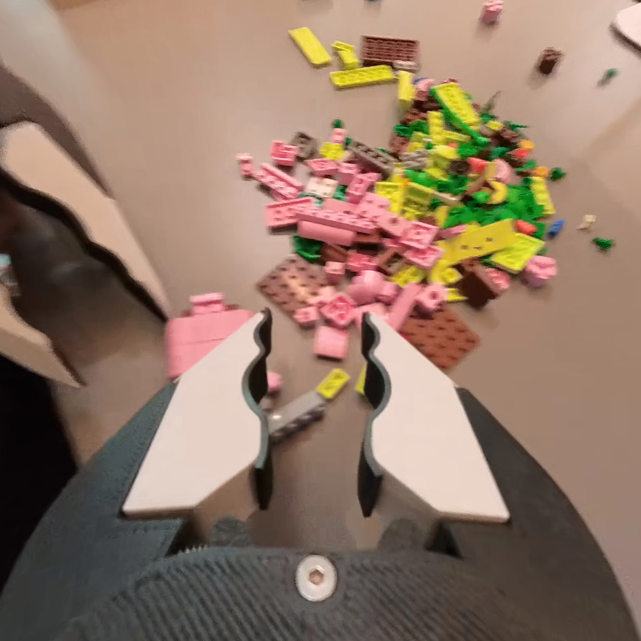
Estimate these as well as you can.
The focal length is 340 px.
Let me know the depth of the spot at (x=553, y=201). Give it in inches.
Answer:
9.4 inches
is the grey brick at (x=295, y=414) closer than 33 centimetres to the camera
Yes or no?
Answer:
yes
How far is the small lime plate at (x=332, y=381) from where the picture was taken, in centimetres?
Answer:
17.5 centimetres
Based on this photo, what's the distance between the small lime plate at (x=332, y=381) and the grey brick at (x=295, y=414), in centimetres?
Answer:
2.6 centimetres
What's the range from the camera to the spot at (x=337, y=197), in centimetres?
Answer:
23.0 centimetres
